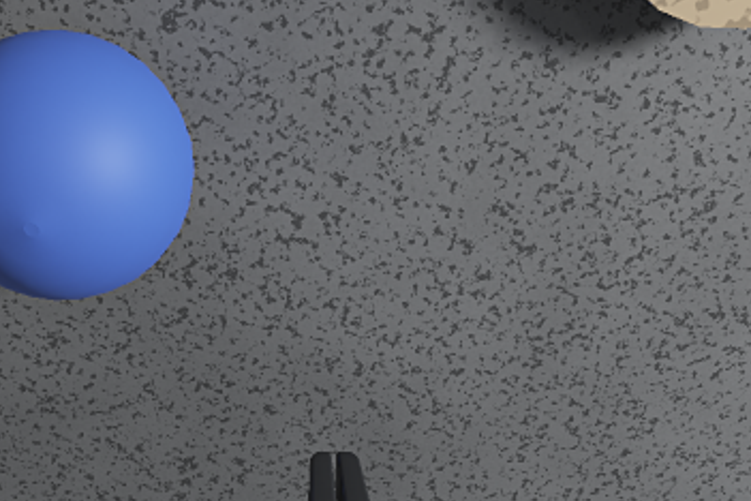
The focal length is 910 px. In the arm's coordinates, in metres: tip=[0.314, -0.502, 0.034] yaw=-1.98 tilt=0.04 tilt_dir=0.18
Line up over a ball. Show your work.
Ball: at (56, 163)
Going straight down, the gripper lands at: (318, 272)
Offset right in the picture ≈ -0.039 m
Offset up in the picture ≈ 0.041 m
Picture right, in the arm's axes = (cos(yaw), sin(yaw)) = (cos(-1.98), sin(-1.98)) = (-0.398, -0.917)
Picture up, in the arm's axes = (-sin(yaw), cos(yaw)) = (0.917, -0.398)
Move = offset right × picture right + offset up × picture up = -0.039 × (-0.398, -0.917) + 0.041 × (0.917, -0.398) = (0.053, 0.019) m
Target = tip + move = (0.314, -0.502) + (0.053, 0.019) = (0.367, -0.483) m
Distance to move = √(0.053² + 0.019²) = 0.056 m
Lined up before moving (within 0.02 m)? 0.056 ≥ 0.02, so no
